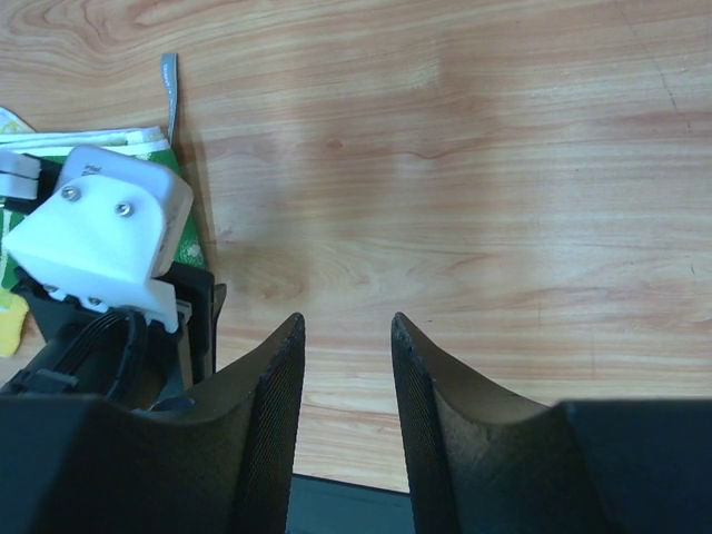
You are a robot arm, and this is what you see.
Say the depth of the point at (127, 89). 30.9 cm.
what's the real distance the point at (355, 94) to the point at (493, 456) 24.4 cm.
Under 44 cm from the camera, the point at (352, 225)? Yes.
